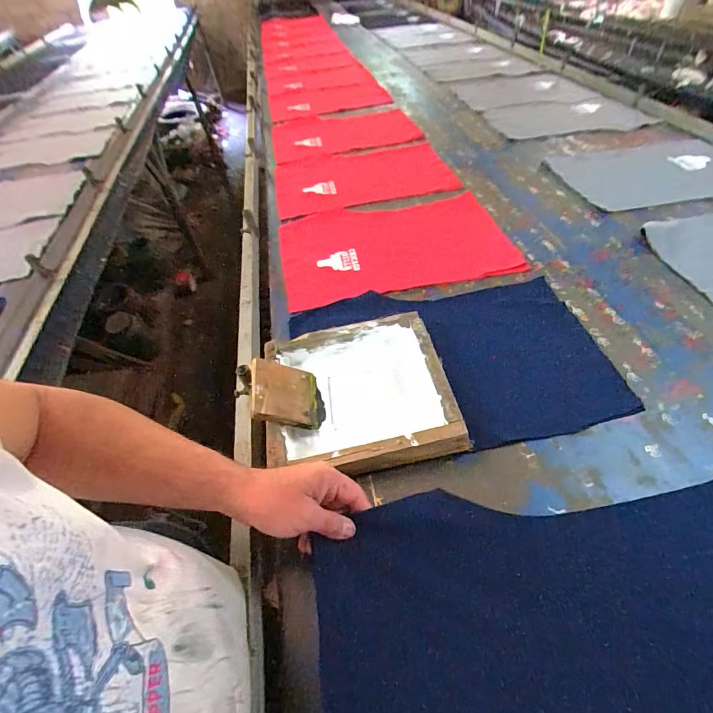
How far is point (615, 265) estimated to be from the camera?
0.77m

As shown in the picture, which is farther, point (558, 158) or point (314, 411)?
point (558, 158)

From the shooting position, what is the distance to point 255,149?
53.98 inches

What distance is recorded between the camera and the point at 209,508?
0.43 m

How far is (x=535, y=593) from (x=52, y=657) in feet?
1.38

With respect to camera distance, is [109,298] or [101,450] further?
[109,298]

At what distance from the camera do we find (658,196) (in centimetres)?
105.3

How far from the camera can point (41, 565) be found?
0.824ft

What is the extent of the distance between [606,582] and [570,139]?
4.080ft

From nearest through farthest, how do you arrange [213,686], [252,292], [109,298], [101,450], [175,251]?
[213,686] → [101,450] → [252,292] → [109,298] → [175,251]

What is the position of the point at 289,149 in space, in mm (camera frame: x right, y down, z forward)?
(-228, -706, 1413)

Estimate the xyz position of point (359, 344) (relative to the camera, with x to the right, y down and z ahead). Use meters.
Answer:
(0.005, -0.020, 0.667)

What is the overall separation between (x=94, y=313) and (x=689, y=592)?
2.13 metres

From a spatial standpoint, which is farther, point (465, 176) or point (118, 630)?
point (465, 176)

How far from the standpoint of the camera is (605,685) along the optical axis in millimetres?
375

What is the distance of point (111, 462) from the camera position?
0.41 meters

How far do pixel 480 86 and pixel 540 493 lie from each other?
1753 mm

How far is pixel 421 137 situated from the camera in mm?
1310

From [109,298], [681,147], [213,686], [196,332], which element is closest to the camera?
[213,686]

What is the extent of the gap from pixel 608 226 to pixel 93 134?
1.92 metres

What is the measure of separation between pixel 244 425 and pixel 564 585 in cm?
48.0

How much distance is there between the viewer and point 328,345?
0.67 metres

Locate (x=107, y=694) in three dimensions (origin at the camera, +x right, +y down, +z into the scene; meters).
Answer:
(-0.152, 0.207, 0.251)
